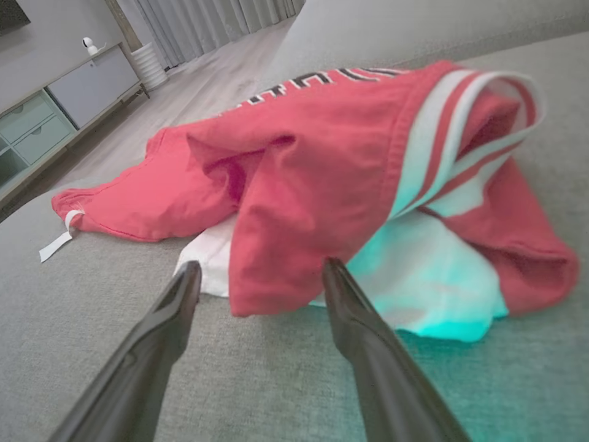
Query: Say which is more distant from the camera: pixel [573, 73] or the white tag located at [56, 244].
(a) pixel [573, 73]
(b) the white tag located at [56, 244]
Result: b
Query: Which one is deeper in the image, pixel [345, 302] or pixel [180, 92]?
(a) pixel [345, 302]
(b) pixel [180, 92]
Result: b
Query: camera to pixel [304, 144] distance pls
(a) 195 millimetres
(b) 99 millimetres
(c) 383 millimetres
Result: b
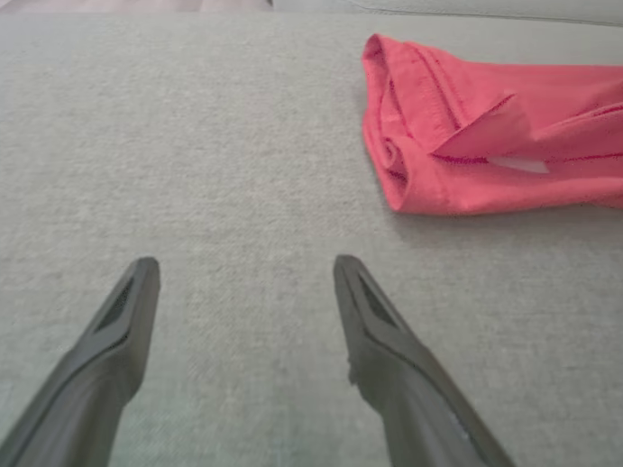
Query: Say which is more distant from the camera: pixel [600, 27] or pixel [236, 228].
(a) pixel [236, 228]
(b) pixel [600, 27]
Result: b
Query: Which one is deeper in the image, the garment located at [478, 126] or pixel [528, 441]?
(a) pixel [528, 441]
(b) the garment located at [478, 126]
Result: b
Query: camera to pixel [287, 143] distance pls
(a) 207 millimetres
(b) 300 millimetres
(c) 143 millimetres
(d) 435 millimetres
Result: a
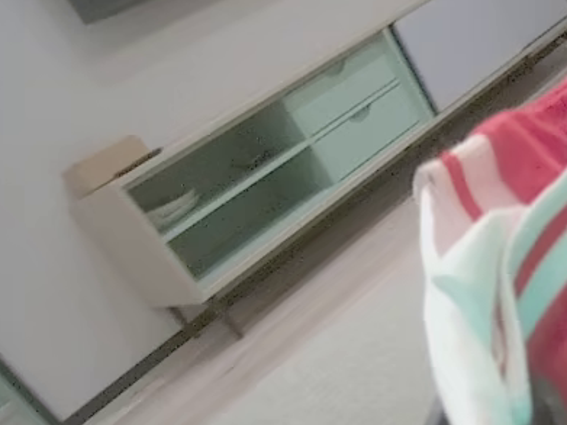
Query: camera to pixel [229, 135] distance pls
(a) 2236 millimetres
(b) 1153 millimetres
Result: a
